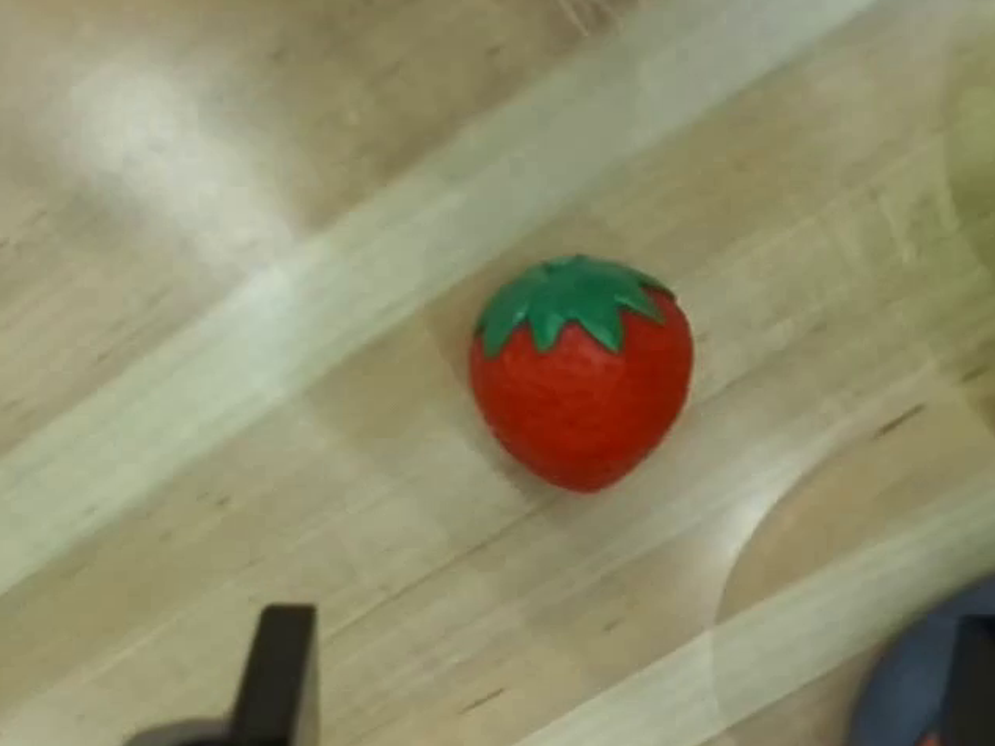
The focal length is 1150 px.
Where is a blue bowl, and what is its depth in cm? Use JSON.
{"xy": [914, 683], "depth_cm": 26.9}
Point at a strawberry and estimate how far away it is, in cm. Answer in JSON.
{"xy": [582, 377], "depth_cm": 21.9}
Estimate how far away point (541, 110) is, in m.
0.243
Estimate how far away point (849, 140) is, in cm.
24.5
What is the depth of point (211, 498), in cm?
27.2
